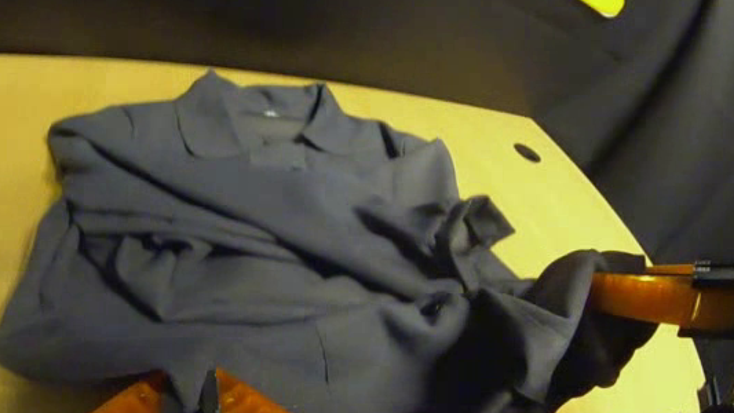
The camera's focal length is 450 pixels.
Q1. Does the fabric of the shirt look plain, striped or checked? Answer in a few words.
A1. Plain, with no print

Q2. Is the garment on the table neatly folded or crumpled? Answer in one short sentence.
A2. The garment is crumpled and loosely spread out.

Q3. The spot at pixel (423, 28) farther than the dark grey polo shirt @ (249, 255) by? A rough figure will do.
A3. 0.26 m

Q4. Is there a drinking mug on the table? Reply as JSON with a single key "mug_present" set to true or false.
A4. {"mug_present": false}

